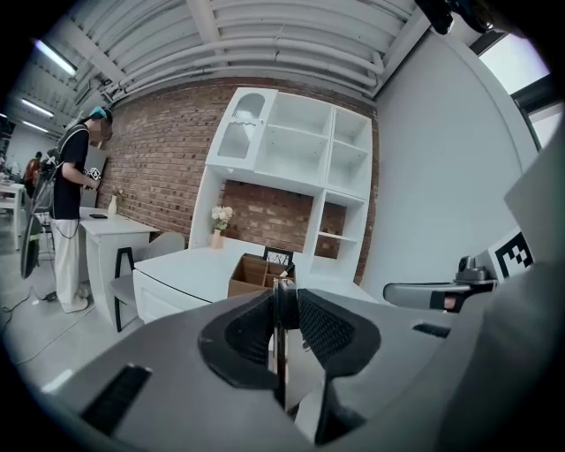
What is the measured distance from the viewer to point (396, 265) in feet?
2.438

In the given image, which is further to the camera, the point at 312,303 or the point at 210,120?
the point at 210,120

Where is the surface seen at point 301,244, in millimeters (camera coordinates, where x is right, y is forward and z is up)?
(139, 1023, -150)

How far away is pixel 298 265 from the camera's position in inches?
34.87

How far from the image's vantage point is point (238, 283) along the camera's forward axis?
13.59 inches

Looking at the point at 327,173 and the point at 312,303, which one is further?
the point at 327,173

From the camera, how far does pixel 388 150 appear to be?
949 millimetres

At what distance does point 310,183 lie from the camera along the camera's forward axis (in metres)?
0.712

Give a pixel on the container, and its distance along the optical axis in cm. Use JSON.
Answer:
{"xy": [251, 274], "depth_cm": 45.2}

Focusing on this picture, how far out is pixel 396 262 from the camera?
749 millimetres

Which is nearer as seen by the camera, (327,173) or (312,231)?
(327,173)

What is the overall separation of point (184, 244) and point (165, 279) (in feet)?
2.111

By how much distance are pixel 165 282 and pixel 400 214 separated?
135.2 cm

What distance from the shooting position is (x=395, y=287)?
0.129m

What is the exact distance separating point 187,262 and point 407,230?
1299 mm

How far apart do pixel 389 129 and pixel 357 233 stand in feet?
3.761

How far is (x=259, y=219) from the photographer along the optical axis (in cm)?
100.6

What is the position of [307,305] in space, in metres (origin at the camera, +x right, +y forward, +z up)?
(0.020, 0.099, -0.066)
